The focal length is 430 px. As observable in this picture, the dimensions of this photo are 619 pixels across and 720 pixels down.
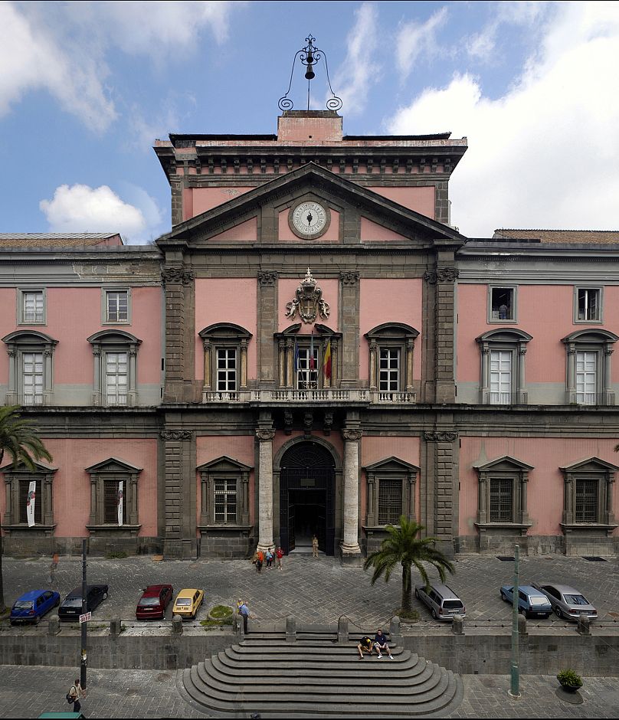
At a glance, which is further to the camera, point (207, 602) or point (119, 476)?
point (119, 476)

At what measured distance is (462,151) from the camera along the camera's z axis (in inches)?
1005

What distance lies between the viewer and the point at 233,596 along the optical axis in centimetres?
2083

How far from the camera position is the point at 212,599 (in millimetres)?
20500

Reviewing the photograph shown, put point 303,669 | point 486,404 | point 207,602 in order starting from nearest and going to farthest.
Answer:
point 303,669 < point 207,602 < point 486,404

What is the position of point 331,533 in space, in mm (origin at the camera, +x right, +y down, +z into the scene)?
(1311, 10420, 25531)

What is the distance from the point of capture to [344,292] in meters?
25.7

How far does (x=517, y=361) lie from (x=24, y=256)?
31.3 metres

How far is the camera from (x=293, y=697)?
15.8 m

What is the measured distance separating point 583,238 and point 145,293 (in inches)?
1196

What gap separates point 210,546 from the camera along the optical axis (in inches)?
997

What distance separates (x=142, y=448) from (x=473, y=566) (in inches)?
814

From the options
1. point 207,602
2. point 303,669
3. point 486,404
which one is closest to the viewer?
point 303,669

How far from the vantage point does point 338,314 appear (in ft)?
84.8

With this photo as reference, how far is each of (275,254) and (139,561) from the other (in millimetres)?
19951

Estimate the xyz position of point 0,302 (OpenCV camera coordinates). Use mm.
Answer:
(-19335, -3618, 26594)

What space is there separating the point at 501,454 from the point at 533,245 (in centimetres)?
1294

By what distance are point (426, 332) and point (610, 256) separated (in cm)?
1225

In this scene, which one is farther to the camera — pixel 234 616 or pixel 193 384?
pixel 193 384

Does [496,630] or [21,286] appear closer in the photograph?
[496,630]

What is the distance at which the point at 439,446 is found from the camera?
2534 centimetres

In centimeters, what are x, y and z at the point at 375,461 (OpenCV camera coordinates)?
(398, 610, 2556)

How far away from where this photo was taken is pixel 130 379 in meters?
26.4
